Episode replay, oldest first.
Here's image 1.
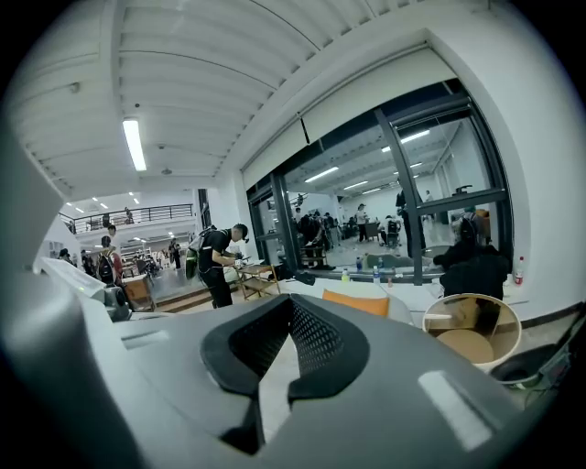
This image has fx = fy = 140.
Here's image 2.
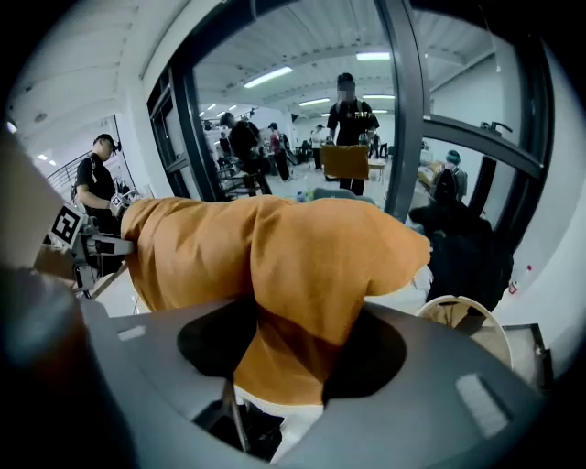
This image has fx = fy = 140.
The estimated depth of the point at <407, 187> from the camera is 0.49 m.
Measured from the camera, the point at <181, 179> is 1.73 m away.
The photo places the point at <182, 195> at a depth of 1.81 m.
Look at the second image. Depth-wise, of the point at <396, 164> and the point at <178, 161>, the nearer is the point at <396, 164>.
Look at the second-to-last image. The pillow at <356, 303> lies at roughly 0.90 m from the camera.
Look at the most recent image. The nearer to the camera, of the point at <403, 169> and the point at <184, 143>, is the point at <403, 169>.
